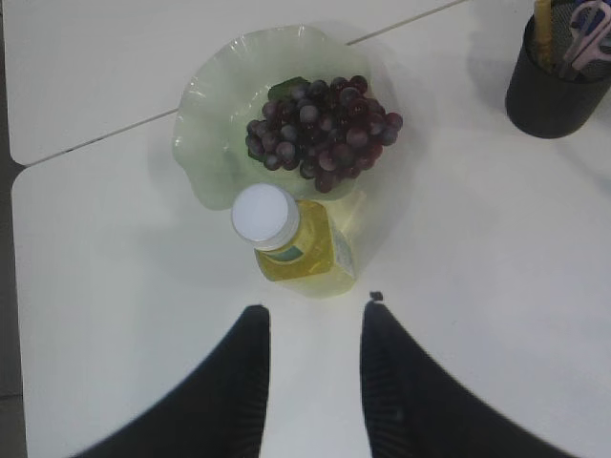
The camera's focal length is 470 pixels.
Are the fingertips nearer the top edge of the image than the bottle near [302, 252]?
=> No.
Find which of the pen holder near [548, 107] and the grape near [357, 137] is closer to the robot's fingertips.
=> closer: the grape
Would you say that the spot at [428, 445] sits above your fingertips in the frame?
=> No.
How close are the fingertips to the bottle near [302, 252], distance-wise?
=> 0.211m.
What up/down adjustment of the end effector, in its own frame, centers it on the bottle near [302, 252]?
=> Down 0.068m.
